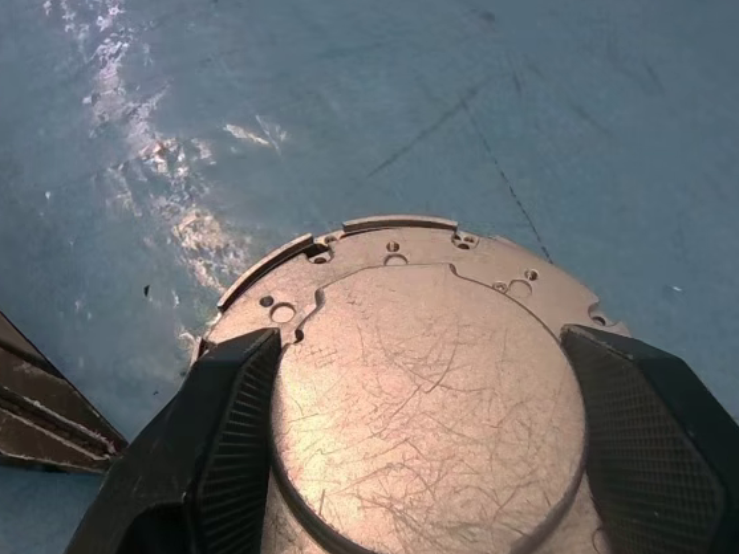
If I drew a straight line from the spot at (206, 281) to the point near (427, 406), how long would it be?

9.5 centimetres.

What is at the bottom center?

a scratched, round metal part

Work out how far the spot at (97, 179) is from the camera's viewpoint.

18.1 centimetres.

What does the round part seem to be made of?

metal

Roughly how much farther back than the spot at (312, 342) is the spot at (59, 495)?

2.6 centimetres.

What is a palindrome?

A palindrome is a word or phrase that reads the same forwards and backwards.

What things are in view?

round metal part, black gripper fingers, blue surface, dark object at left edge

